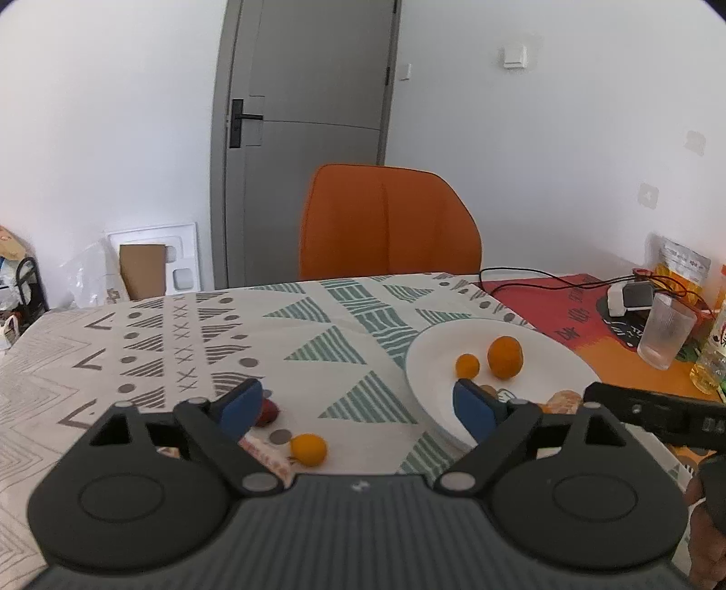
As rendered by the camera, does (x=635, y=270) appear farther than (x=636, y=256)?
No

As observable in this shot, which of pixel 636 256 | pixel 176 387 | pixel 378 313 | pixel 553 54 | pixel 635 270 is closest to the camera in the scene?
pixel 176 387

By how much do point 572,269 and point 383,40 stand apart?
1.45 metres

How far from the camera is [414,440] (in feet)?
0.80

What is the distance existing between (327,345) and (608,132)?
874 millimetres

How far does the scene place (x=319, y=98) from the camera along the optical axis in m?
1.38

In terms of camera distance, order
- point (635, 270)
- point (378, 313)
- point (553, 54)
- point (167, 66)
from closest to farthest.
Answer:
point (378, 313) → point (635, 270) → point (553, 54) → point (167, 66)

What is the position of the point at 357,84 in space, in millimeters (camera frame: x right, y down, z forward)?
(-16, -1086, 1421)

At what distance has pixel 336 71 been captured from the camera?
1.35 meters

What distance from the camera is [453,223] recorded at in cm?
80.7

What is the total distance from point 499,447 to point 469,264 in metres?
0.78

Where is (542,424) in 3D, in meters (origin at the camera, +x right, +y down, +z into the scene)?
(0.052, 0.034, 0.082)

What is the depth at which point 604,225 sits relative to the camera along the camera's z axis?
27.31 inches

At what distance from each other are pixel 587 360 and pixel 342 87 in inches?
61.98

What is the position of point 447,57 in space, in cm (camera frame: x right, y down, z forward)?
(35.9, -101.4, 109.0)

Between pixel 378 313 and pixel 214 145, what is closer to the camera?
pixel 378 313

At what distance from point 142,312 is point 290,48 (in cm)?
146.0

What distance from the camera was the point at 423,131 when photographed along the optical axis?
1.34 metres

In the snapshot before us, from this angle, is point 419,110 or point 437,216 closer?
point 437,216

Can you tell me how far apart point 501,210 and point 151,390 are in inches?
42.96

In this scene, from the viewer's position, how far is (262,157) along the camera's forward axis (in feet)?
4.64

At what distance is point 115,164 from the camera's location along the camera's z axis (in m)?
1.12

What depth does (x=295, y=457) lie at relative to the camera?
0.22m
